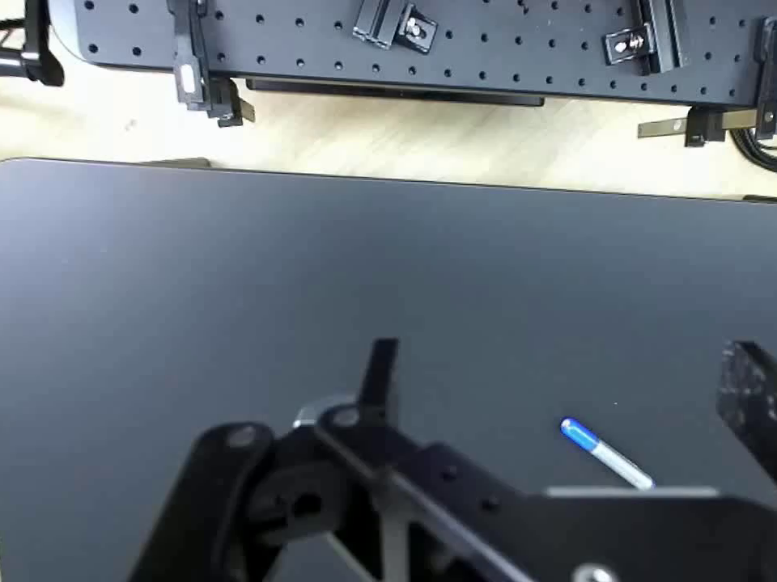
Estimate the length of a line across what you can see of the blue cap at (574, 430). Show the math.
True size: about 4.4 cm
Edge pixels: (561, 421), (595, 446)
Size in the image = sqrt((595 - 561)^2 + (446 - 421)^2) = 42 px
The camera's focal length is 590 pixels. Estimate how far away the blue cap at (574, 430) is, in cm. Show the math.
Depth = focal length * true size / size in the image = 590 * 4.4 / 42 = 61.8 cm
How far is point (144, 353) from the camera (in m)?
0.51
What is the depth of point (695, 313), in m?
0.61
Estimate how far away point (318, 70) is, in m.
0.48
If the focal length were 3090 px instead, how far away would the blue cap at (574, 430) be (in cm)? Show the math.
Depth = focal length * true size / size in the image = 3090 * 4.4 / 42 = 323.7 cm
